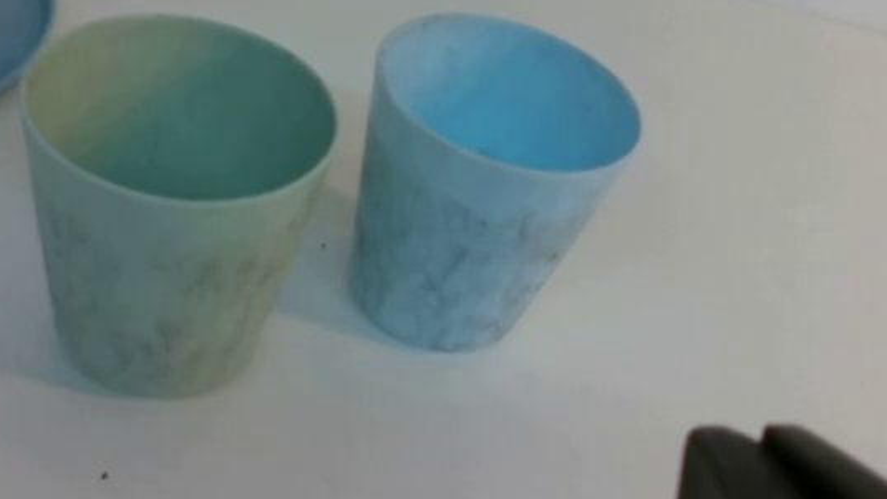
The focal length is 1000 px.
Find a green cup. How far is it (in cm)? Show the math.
Location: (181, 135)
Endpoints: (179, 17), (179, 395)
Apparent span = 395 - 17 = 378 px
True span ≈ 10.6 cm
Distance = focal length × true span / apparent span = 1000 × 10.6 / 378 = 28.0 cm
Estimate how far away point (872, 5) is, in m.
0.581
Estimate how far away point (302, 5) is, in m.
0.473
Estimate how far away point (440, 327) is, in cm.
31.8
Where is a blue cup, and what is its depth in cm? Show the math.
Location: (501, 133)
Endpoints: (473, 346), (519, 23)
Apparent span = √((519 - 473)² + (346 - 23)²) = 326 px
True span ≈ 10.4 cm
Distance = focal length × true span / apparent span = 1000 × 10.4 / 326 = 31.9 cm
